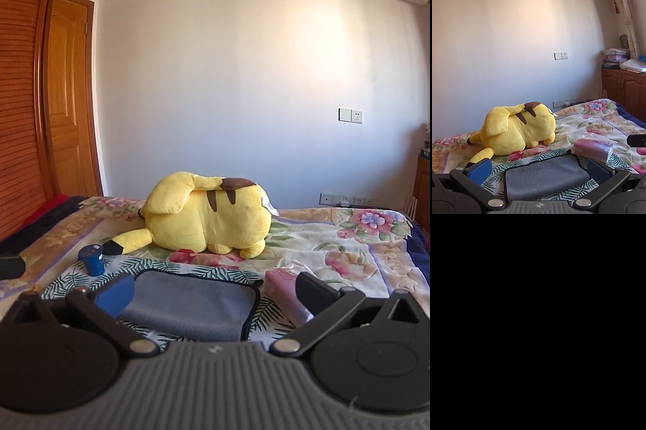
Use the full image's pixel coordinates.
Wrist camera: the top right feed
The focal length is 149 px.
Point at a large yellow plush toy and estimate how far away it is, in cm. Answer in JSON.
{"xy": [517, 129], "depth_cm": 69.7}
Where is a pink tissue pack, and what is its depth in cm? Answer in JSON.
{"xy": [593, 148], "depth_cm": 54.9}
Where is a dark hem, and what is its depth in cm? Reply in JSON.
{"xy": [536, 161], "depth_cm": 59.6}
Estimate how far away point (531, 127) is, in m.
0.714
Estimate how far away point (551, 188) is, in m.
0.442
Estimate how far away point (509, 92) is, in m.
1.641
